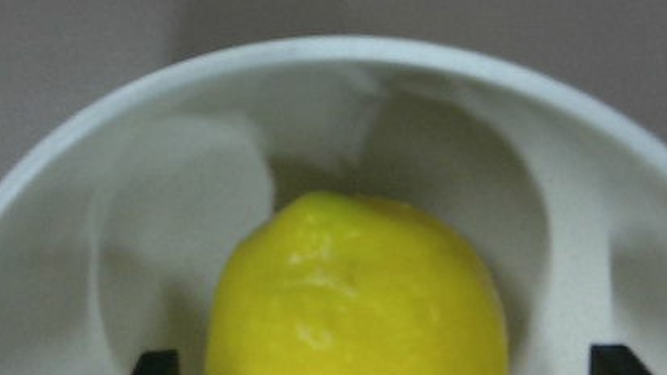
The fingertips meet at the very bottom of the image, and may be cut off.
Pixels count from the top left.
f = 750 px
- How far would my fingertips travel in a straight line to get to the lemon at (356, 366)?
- around 32 mm
